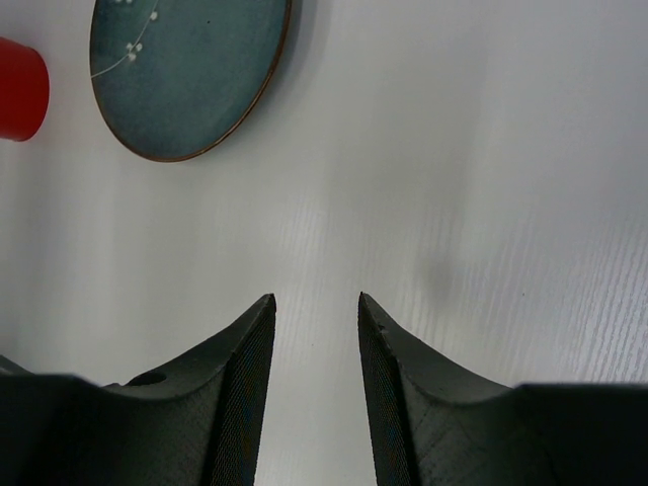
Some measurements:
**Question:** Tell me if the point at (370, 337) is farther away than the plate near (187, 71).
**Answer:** no

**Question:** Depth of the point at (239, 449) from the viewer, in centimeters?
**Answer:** 8.2 cm

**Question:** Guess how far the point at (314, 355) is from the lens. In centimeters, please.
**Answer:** 28.5 cm

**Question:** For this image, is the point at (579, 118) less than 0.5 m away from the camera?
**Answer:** yes

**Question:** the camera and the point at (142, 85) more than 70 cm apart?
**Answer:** no

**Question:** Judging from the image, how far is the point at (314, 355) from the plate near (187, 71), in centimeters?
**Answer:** 24.7 cm

